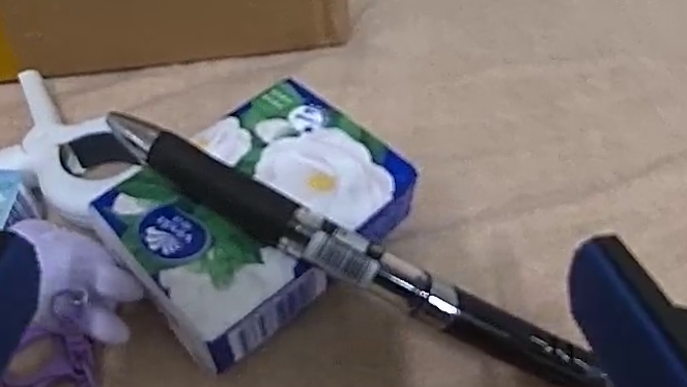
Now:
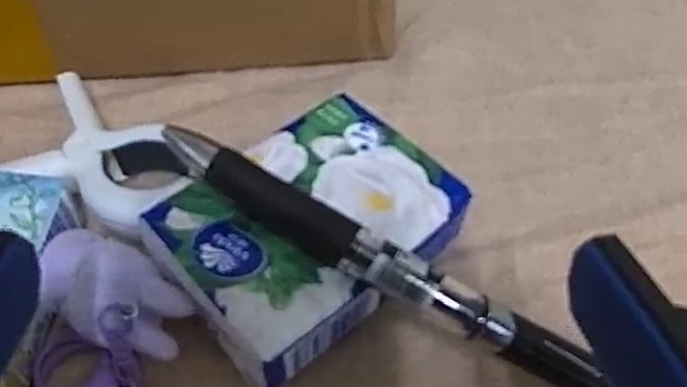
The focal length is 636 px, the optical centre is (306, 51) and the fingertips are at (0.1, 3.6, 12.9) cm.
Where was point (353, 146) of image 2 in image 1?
[297, 129]
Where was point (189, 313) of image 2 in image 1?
[138, 297]
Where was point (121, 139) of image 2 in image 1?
[78, 132]
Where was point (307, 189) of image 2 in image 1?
[249, 171]
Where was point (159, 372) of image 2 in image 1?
[112, 357]
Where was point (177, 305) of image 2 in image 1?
[128, 290]
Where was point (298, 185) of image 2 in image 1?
[241, 168]
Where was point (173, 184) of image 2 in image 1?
[124, 172]
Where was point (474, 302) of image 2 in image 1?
[417, 278]
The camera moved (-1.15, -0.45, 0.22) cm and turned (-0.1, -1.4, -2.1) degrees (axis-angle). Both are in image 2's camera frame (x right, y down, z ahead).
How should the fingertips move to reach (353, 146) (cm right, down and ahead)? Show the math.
In image 1: (297, 129)
Lens distortion: small
Without the rotation = (297, 129) rotated by (0.1, 1.4, 2.1) degrees = (310, 128)
Parallax in x = 310 - 353 = -43 px
Pixels from centre = 310 - 306 = 4 px
Depth = (focal length * move right - pixels from centre * move ahead) / parallax = (636 * (-1.15) - 4 * 0.22) / (-43) = (-731.4 - 0.88) / (-43) = -732.28 / (-43) = 17.0 cm
Right of the camera = (x - centre x) * depth / focal length = (353 - 306) * 17.0 / 636 = 1.3 cm
Down from the camera = (y - centre y) * depth / focal length = (146 - 51) * 17.0 / 636 = 2.5 cm
Offset = (right, down, depth) - fingertips = (1.3, 2.5, 17.0) - (0.1, 3.6, 12.9) = (1.2, -1.1, 4.1) cm
Would closing now pinch that exact spot? no
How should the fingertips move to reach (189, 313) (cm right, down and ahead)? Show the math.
In image 1: (138, 297)
Lens distortion: too large to triangulate
Depth ≈ 14.5 cm
Right of the camera ≈ -2.9 cm
Down from the camera ≈ 6.4 cm
Offset = (right, down, depth) - fingertips = (-2.9, 6.4, 14.5) - (0.1, 3.6, 12.9) = (-3.0, 2.8, 1.6) cm
Would closing now pinch that exact spot? no
